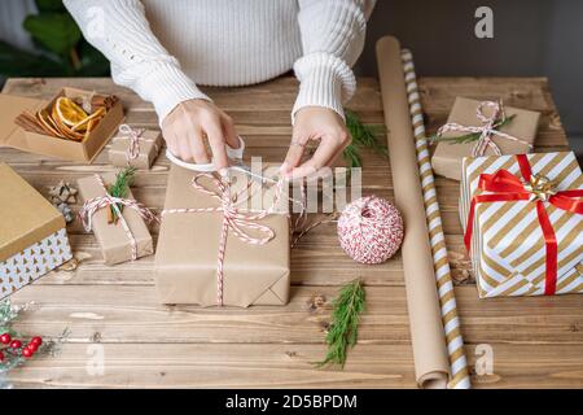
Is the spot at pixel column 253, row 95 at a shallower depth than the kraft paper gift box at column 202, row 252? no
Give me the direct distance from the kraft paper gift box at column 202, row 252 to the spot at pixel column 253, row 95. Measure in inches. Approximately 16.6 inches.
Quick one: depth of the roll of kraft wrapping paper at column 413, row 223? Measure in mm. Roughly 1581 millimeters.
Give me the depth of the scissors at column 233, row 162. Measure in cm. Maybe 159.4 centimeters.
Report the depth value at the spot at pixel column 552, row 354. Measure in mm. Roughly 1463 millimeters from the viewpoint.
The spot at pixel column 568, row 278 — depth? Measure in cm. Roughly 150.9 centimeters.
